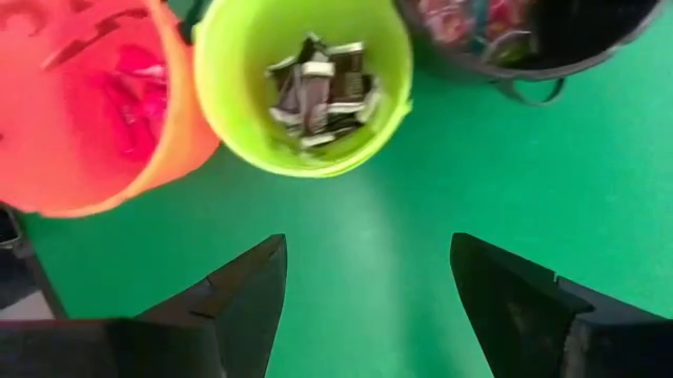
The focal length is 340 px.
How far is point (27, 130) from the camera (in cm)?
27.4
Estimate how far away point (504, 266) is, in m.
0.081
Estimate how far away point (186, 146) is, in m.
0.247
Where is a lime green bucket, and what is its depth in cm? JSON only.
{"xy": [253, 30], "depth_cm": 27.5}
